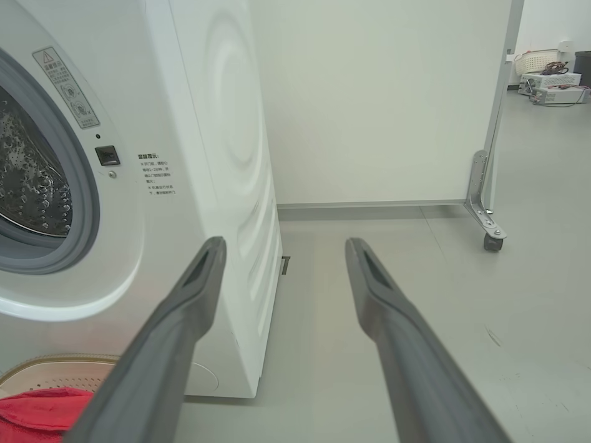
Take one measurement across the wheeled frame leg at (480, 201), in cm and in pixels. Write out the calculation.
Real span ≈ 25.5 cm
Edges: (472, 163), (492, 251)
Apparent span = √((492 − 472)² + (251 − 163)²) = 90 px
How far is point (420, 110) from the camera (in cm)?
79.2
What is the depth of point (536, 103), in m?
2.22
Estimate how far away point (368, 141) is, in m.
0.85
